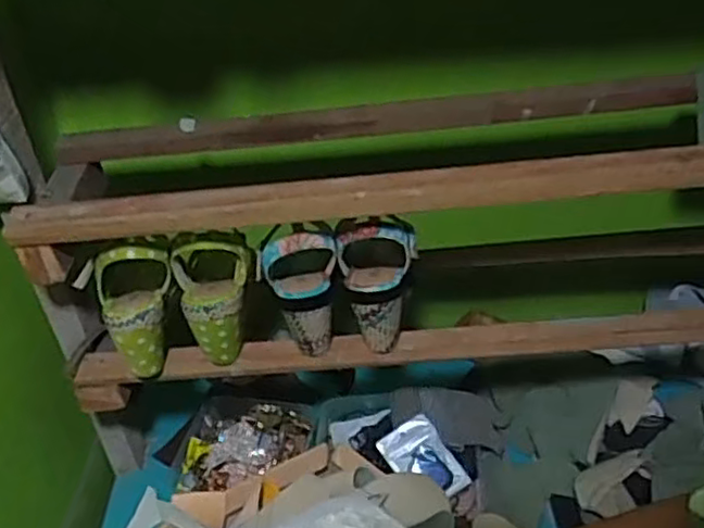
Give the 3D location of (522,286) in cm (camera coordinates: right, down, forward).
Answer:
(26.7, 3.5, 114.9)

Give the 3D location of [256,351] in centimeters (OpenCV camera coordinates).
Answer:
(-10.4, 9.6, 78.9)

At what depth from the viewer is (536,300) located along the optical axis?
1160 millimetres

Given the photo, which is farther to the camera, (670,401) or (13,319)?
(670,401)

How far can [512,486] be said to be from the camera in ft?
2.997

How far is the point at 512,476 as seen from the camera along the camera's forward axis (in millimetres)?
917

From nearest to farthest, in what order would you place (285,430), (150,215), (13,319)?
(150,215) < (13,319) < (285,430)

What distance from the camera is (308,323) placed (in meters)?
0.741

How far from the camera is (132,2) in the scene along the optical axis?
91.5 centimetres

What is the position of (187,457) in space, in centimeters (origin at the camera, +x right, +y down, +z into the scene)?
(-21.2, 25.0, 92.6)

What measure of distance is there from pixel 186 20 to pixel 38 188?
326 mm

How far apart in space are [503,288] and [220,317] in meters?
0.560

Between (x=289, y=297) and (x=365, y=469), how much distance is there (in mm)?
184

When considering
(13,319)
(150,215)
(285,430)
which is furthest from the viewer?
(285,430)

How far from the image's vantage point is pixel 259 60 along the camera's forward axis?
3.462ft

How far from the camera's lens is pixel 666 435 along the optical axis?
3.095 feet

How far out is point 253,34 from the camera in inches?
39.14

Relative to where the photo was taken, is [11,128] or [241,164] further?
[241,164]

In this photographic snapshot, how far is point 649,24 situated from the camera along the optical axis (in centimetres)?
102.2

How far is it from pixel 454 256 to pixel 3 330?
55.1cm

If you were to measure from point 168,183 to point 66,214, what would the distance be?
14.20 inches

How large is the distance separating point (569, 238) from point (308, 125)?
384 mm

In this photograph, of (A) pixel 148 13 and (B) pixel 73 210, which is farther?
(A) pixel 148 13
